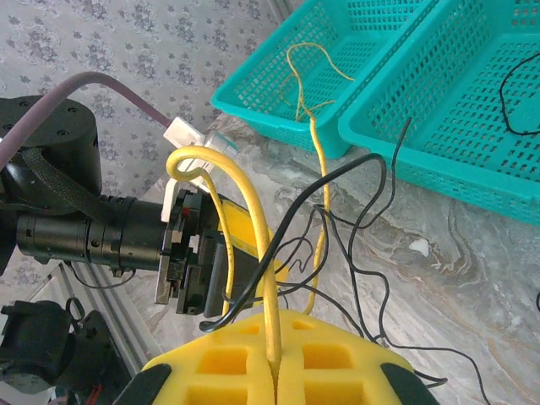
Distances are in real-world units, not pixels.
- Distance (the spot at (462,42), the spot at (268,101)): 31.5 centimetres.
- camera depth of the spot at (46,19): 54.0 centimetres.
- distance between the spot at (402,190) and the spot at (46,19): 62.0 centimetres.
